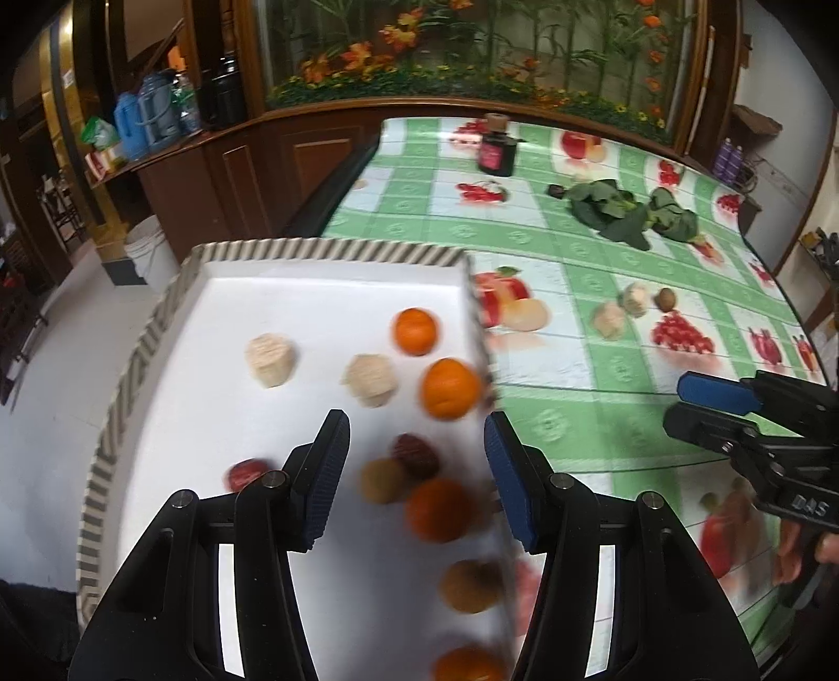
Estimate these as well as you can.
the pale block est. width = 3.2 cm
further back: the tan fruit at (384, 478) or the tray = The tray
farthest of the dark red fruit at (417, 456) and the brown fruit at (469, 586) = The dark red fruit
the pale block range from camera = 18.1 cm
